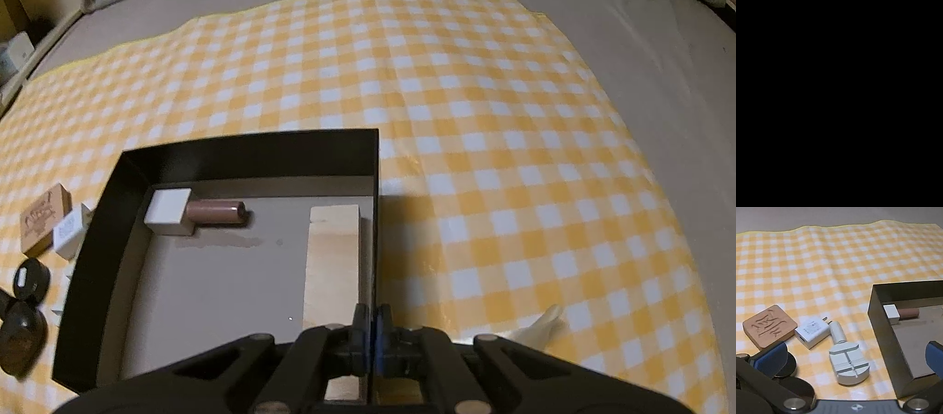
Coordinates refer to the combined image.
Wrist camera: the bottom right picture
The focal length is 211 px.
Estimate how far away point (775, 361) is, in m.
0.113
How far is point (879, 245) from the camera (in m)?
0.564
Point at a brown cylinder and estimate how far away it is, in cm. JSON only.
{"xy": [908, 313], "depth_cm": 37.5}
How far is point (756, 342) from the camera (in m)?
0.283
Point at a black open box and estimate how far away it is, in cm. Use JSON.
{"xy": [884, 343], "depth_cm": 30.5}
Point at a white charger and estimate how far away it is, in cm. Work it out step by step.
Position in the image: (812, 331)
Edges: (804, 320), (820, 341)
Size in pixels = √((820 − 804)² + (341 − 320)²) = 26 px
True size ≈ 4.1 cm
Distance from the camera = focal length × true size / size in pixels = 211 × 4.1 / 26 = 33.3 cm
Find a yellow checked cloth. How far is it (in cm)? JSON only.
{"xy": [800, 263], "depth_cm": 47.4}
